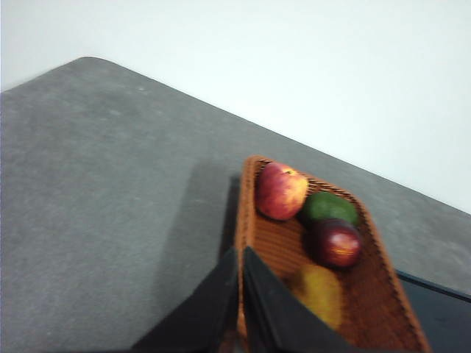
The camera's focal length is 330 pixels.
Would the centre of the photo get closer to the golden fruit if the golden fruit were nudged slightly rightward?
no
After applying np.flipud to the image, which would appear lower, the golden fruit or the green fruit seen at column 331, row 208?
the green fruit
Suppose both were swapped for identical balls at the same spots. Which ball would appear larger, the green fruit seen at column 331, row 208 or the golden fruit?
the golden fruit
If air were blown at the golden fruit from the photo's middle outward, which way would the golden fruit be pushed, right or left?
right
